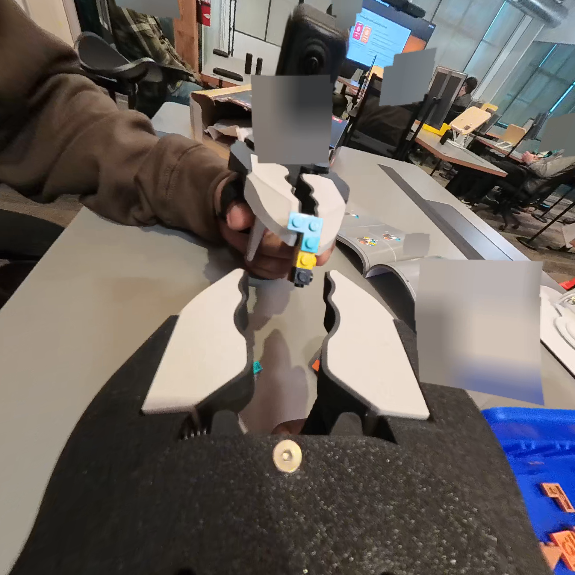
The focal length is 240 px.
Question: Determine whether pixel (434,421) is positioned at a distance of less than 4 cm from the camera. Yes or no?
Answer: No

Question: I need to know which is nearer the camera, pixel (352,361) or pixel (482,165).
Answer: Pixel (352,361)

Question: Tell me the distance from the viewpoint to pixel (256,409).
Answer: About 17 cm

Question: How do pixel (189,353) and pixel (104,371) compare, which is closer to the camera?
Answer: Pixel (189,353)

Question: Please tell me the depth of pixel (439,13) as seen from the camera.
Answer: About 470 cm

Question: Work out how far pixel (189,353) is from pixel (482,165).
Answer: About 279 cm

